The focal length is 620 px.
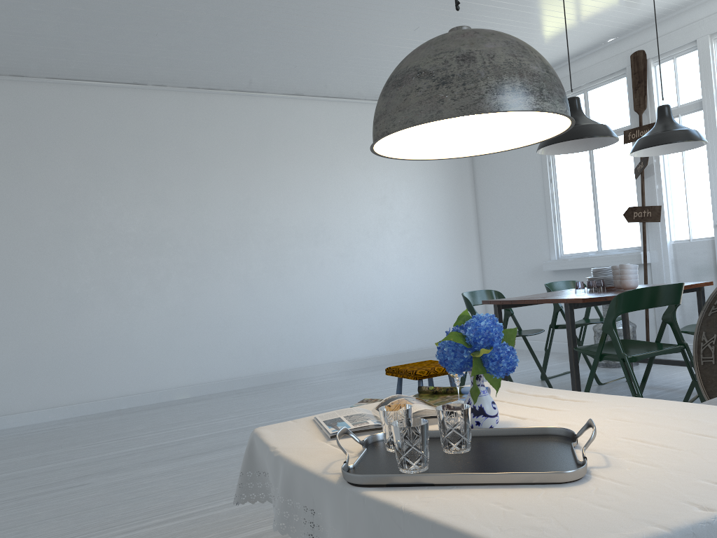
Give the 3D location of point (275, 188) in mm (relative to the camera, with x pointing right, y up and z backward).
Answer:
(-1061, 1169, -7939)

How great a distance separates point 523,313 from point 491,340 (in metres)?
7.27

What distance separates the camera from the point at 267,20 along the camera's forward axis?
5771 mm

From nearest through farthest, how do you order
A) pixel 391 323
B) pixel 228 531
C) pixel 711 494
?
pixel 711 494 → pixel 228 531 → pixel 391 323

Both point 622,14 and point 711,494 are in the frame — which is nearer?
point 711,494

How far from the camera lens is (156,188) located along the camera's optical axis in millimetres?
7233

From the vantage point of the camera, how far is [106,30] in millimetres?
5668

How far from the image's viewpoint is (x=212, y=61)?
6678 millimetres

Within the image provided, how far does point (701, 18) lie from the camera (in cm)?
622

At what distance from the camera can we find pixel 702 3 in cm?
620

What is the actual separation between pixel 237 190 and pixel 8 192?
2482 mm

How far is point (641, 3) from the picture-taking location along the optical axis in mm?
6166

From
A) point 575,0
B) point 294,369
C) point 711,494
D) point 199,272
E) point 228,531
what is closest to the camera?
point 711,494

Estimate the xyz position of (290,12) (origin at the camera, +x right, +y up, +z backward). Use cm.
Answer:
(-62, 243, -566)

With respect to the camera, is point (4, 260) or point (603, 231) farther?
point (603, 231)

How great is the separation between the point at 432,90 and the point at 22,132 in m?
6.33

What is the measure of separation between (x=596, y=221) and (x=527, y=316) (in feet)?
5.68

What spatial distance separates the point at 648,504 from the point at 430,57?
118 cm

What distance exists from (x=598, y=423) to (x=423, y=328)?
711 cm

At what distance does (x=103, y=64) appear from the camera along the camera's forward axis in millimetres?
6483

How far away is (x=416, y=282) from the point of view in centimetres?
891

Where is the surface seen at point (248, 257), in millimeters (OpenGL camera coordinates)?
(-1372, 284, -7726)

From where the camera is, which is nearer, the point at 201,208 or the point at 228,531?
the point at 228,531
